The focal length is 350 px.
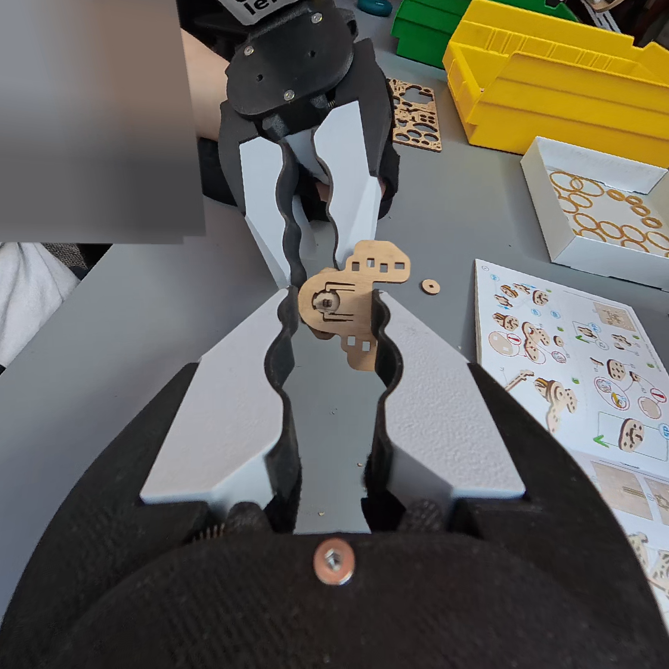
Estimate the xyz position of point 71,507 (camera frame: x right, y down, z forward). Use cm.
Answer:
(-4.6, 3.0, 6.3)

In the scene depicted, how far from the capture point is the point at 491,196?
367mm

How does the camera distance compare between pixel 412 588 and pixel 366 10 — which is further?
pixel 366 10

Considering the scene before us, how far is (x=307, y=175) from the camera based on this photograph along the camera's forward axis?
20.9 cm

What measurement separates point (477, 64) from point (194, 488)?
0.658m

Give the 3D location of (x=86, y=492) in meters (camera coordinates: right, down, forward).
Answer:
(-0.045, 0.029, 0.065)

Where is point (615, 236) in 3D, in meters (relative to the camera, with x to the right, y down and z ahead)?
(0.301, -0.106, 0.361)

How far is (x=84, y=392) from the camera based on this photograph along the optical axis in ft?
0.629

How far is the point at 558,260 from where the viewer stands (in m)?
0.315

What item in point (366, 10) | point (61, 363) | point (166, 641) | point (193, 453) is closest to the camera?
point (166, 641)

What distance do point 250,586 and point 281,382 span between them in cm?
6.3

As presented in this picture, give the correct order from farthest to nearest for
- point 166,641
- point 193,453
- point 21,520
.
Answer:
point 21,520 > point 193,453 > point 166,641

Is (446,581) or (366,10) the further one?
(366,10)

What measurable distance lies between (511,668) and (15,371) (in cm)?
24.5

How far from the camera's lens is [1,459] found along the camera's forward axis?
16.9 cm

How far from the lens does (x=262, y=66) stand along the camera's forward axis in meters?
0.179

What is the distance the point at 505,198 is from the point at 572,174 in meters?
0.134

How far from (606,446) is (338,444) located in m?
0.170

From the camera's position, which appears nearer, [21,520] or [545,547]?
[545,547]

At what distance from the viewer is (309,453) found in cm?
19.2

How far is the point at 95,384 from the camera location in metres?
0.195

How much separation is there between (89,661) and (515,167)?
1.672 feet

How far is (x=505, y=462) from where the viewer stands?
0.225 feet
